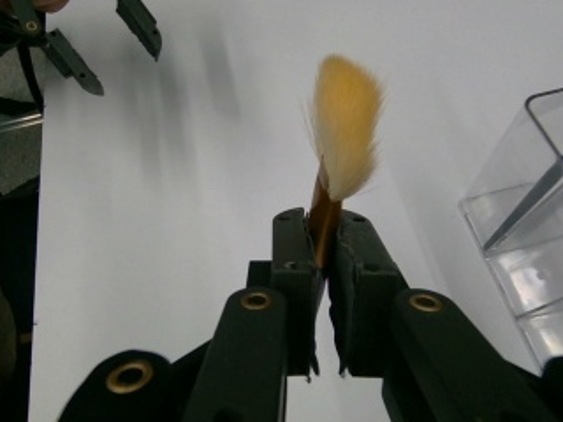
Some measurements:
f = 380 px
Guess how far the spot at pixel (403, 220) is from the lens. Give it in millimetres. 264 millimetres, roughly.
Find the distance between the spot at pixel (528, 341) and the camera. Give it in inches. Approximately 8.7 inches.
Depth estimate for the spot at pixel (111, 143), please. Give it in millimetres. The camera is 326 millimetres from the spot at pixel (111, 143).
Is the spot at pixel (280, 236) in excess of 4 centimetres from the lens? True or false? True
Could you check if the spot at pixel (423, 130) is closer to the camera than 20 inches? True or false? True
